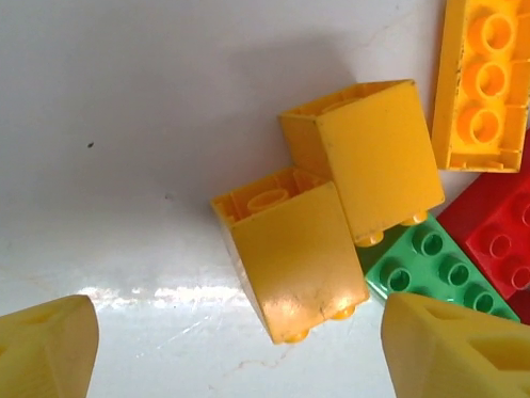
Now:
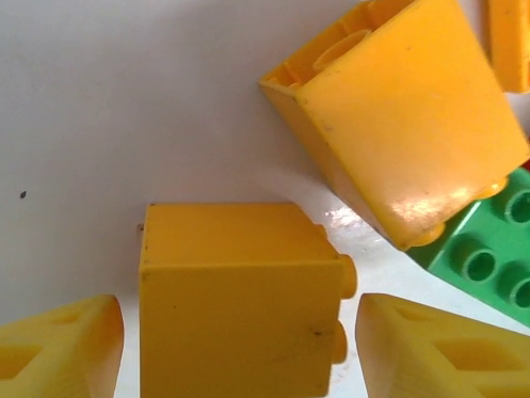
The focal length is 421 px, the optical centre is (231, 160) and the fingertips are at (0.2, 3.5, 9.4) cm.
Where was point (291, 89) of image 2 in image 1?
[312, 116]
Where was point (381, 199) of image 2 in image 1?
[349, 200]
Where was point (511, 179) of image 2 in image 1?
[428, 224]
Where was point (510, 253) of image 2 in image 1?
[419, 279]
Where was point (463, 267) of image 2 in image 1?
[388, 278]
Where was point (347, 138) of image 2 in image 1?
[339, 154]
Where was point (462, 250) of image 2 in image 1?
[388, 267]
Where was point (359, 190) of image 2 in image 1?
[338, 190]
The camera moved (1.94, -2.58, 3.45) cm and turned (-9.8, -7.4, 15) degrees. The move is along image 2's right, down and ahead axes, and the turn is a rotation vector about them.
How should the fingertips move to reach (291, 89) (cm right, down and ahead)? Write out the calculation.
Match in image 1: (312, 116)
Lens distortion: small
Corrected for the turn = (312, 116) rotated by (9.8, 7.4, -15) degrees = (349, 10)
Shift in y = 10 - 89 = -79 px
Pixels from centre = 10 - 160 = -150 px
Depth = (focal length × move down - pixels from centre × move ahead) / shift = (421 × (-2.58) - (-150) × 3.45) / (-79) = (-1086.18 - (-517.5)) / (-79) = -568.68 / (-79) = 7.2 cm
Right of the camera = (x - centre x) × depth / focal length = (291 - 231) × 7.2 / 421 = 1.0 cm
Down from the camera = (y - centre y) × depth / focal length = (89 - 160) × 7.2 / 421 = -1.2 cm
From the fingertips = (right, down, depth) - fingertips = (1.0, -1.2, 7.2) - (0.2, 3.5, 9.4) = (0.8, -4.7, -2.2) cm
Would the fingertips close on that exact spot? no
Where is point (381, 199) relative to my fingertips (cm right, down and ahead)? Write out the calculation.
Match in image 1: (349, 200)
Lens distortion: small
Corrected for the turn = (349, 200) rotated by (9.8, 7.4, -15) degrees = (408, 88)
Shift in y = 88 - 199 = -111 px
Pixels from centre = 88 - 160 = -72 px
Depth = (focal length × move down - pixels from centre × move ahead) / shift = (421 × (-2.58) - (-72) × 3.45) / (-111) = (-1086.18 - (-248.4)) / (-111) = -837.78 / (-111) = 7.5 cm
Right of the camera = (x - centre x) × depth / focal length = (381 - 231) × 7.5 / 421 = 2.7 cm
Down from the camera = (y - centre y) × depth / focal length = (199 - 160) × 7.5 / 421 = 0.7 cm
From the fingertips = (right, down, depth) - fingertips = (2.7, 0.7, 7.5) - (0.2, 3.5, 9.4) = (2.5, -2.8, -1.9) cm
Would the fingertips close on that exact spot? no
